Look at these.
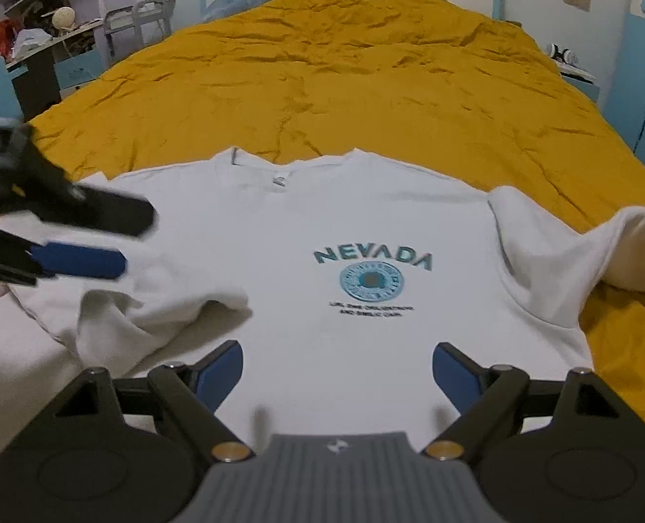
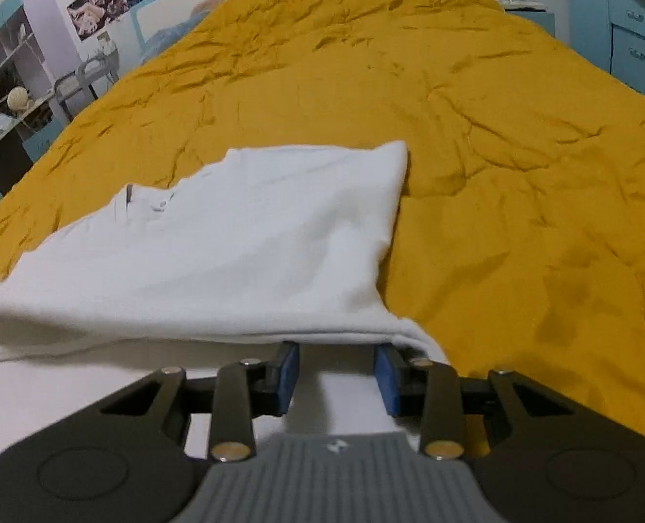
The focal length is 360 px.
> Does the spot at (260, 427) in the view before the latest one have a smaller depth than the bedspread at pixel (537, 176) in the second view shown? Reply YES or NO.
YES
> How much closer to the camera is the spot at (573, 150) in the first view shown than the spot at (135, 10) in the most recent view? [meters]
1.012 m
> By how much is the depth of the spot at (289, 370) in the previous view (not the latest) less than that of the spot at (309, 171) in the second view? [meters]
0.065 m
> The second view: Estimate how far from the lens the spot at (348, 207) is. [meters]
0.224 m
